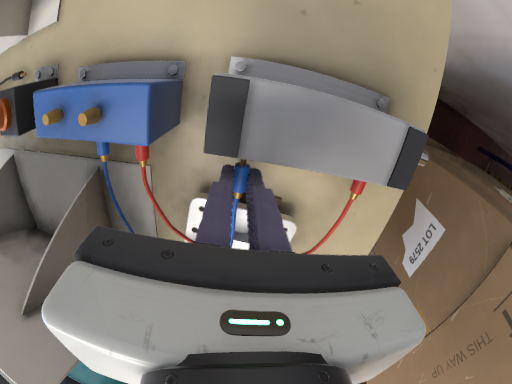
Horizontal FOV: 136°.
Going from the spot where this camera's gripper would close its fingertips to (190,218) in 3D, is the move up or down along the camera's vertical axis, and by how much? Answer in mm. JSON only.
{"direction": "down", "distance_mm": 45}

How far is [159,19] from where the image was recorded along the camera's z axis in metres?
0.159

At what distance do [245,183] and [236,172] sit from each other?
1.4 centimetres

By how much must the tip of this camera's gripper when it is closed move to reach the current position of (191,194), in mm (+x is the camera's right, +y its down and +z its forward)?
(-66, 17, 56)

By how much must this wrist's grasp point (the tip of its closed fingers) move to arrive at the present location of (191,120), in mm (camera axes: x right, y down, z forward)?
(-55, -64, 11)

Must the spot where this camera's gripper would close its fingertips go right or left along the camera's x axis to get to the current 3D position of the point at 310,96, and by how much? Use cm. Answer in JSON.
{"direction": "right", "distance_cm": 5.2}

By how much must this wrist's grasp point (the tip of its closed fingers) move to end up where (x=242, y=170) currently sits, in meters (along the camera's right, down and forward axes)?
(0.003, -0.006, -0.017)

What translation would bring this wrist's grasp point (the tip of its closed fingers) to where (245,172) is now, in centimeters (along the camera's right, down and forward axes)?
(0.6, -0.4, -1.5)

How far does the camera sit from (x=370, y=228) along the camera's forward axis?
0.294 meters

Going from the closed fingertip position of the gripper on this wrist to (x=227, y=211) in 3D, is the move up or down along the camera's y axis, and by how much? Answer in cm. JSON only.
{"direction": "down", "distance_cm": 2.5}

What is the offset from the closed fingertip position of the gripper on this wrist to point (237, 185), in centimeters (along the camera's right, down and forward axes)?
(-0.2, 0.8, -0.9)

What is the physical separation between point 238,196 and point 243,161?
0.036 m

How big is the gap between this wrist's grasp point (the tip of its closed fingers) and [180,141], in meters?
0.085

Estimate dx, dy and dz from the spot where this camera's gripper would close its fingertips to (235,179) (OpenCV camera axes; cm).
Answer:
(-0.4, 0.2, -1.1)

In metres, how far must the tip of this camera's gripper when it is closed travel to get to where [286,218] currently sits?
0.080

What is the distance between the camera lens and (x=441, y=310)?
0.825ft

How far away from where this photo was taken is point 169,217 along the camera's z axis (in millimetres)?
282

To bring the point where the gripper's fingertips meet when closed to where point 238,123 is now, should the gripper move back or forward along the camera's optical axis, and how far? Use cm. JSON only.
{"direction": "back", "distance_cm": 6.7}

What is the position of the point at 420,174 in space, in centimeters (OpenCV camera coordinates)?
(36.6, -3.9, 38.2)
